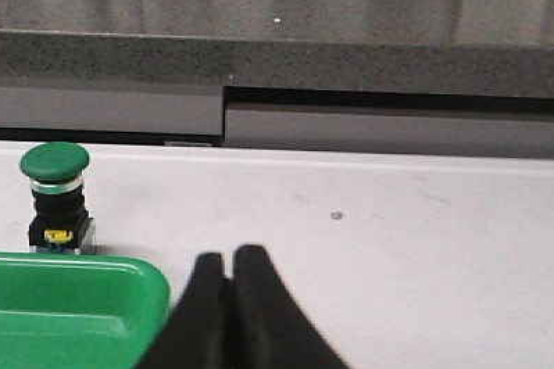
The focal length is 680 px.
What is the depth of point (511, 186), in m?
0.51
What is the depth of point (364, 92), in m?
0.54
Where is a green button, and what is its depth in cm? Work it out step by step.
Location: (54, 161)
Edges: (21, 162), (88, 162)
Span in pixels = 88 - 21 = 67 px
Actual span ≈ 3.6 cm
Distance from the camera = focal length · actual span / span in pixels = 680 · 3.6 / 67 = 36.5 cm
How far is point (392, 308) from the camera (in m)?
0.39
